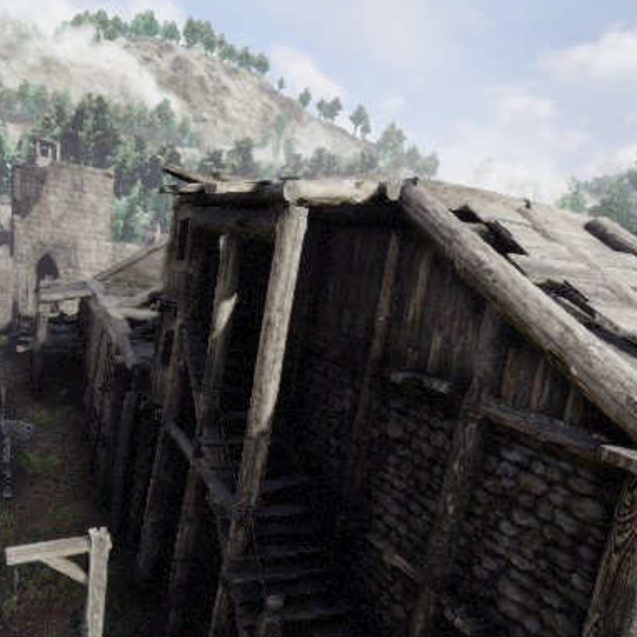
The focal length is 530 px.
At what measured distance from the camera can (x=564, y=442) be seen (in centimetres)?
659

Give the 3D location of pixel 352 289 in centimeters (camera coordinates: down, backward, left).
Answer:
(-52, -1067, -62)

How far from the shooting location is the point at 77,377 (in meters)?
26.9

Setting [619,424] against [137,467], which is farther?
[137,467]

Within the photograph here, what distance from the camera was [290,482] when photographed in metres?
10.6

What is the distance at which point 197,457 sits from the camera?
35.4ft

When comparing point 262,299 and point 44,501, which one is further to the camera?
point 44,501

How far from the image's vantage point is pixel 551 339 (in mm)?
6907

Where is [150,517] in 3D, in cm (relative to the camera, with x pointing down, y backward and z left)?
(519, -1301, 437)

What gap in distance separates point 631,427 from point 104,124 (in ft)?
268

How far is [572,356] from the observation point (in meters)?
6.65

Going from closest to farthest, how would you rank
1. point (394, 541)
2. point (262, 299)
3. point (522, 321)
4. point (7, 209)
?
point (522, 321) < point (394, 541) < point (262, 299) < point (7, 209)

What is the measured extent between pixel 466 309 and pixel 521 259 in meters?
1.22

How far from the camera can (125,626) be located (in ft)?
39.4

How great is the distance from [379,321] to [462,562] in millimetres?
4166

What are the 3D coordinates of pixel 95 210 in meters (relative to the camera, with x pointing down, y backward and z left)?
(-7.14, -35.31, 15.00)

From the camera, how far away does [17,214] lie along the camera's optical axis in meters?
34.9

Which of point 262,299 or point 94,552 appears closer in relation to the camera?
point 94,552

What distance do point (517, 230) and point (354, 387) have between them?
390cm

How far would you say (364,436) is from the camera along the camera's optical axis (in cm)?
970

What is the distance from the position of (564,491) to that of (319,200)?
5407 mm

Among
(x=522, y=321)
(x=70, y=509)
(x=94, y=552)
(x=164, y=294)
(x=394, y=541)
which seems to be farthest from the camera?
(x=70, y=509)

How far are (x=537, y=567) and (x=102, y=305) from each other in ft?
63.7
